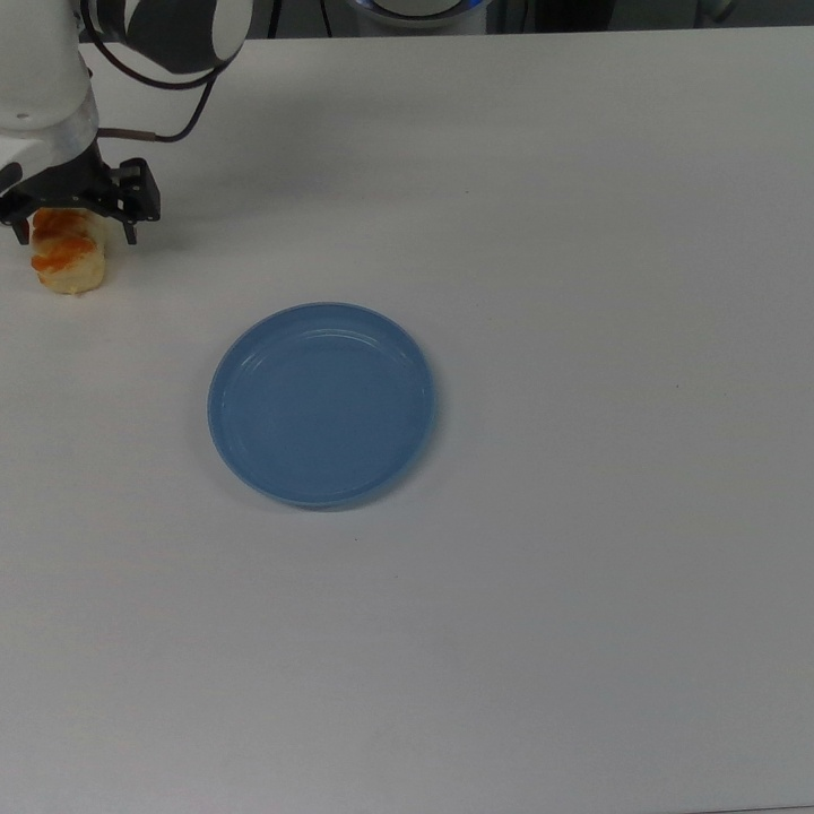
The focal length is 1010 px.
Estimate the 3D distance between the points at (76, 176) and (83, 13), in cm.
14.0
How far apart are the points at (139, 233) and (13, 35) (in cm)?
30.3
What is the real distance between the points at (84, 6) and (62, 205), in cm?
21.7
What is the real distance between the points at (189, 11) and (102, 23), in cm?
7.3
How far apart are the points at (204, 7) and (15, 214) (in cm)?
30.2
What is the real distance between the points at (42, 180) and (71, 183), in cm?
2.2
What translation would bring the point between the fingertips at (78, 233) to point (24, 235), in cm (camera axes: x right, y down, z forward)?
-3.9, 0.6, -2.4
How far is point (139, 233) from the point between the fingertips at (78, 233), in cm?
5.7
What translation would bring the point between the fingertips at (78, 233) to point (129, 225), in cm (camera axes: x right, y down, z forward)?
5.5, -0.3, -2.2
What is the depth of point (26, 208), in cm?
85.3
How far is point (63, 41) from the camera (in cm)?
66.9
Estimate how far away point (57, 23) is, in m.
0.654
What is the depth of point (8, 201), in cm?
87.4
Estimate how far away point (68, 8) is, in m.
0.666
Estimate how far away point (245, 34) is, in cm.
73.0
